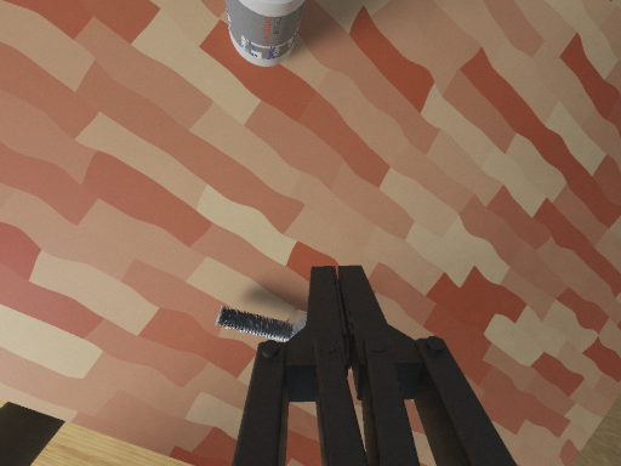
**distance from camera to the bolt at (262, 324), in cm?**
25.9cm.

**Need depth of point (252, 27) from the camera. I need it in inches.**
7.6in.

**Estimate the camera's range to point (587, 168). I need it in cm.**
35.3cm.

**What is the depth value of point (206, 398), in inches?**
11.4in.

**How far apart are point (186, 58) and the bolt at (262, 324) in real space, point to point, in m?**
0.249m.

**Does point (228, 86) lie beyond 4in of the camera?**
Yes.

